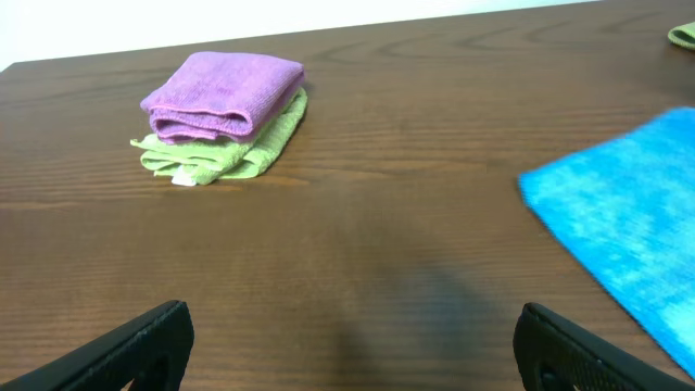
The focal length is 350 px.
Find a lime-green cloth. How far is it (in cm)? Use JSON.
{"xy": [209, 159], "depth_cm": 31.0}
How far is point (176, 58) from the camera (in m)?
0.531
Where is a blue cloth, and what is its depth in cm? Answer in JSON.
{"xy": [611, 196], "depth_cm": 27.3}
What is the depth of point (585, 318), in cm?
21.4
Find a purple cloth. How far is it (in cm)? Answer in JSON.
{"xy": [228, 90], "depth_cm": 31.1}
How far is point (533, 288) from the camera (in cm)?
23.1
